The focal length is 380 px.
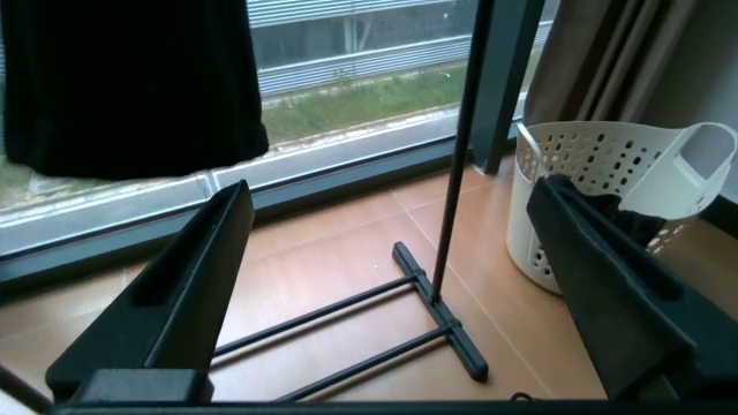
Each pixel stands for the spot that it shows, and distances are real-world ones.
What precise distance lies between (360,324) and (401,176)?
1.679ft

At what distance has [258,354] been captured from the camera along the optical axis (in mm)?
788

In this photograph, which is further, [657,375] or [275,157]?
[275,157]

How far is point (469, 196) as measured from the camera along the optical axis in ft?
3.797

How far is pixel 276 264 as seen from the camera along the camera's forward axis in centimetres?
96.0

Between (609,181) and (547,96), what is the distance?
31.1 cm

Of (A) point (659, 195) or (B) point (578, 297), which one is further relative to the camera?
(A) point (659, 195)

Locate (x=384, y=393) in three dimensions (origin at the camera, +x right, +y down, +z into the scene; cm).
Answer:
(3.8, 36.9, 74.1)

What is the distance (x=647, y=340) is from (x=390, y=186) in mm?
1071

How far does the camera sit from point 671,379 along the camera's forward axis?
0.114 metres

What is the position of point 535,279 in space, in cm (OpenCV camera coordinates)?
(40.1, 17.1, 88.4)

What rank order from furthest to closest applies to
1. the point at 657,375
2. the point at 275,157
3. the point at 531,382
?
the point at 275,157, the point at 531,382, the point at 657,375

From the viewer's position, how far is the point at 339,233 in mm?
1036

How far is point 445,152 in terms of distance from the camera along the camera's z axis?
1219 mm

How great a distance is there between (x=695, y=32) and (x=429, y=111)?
75.5 centimetres

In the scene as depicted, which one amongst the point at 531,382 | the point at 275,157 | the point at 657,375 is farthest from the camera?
the point at 275,157

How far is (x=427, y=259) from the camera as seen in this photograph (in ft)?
3.177

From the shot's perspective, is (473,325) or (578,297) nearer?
(578,297)

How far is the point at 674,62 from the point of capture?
3.643 feet

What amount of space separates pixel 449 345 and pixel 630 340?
725 mm

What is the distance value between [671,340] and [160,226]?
3.414 feet

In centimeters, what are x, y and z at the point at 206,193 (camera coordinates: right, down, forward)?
(-43.8, -3.9, 103.8)

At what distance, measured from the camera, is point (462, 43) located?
3.636 ft
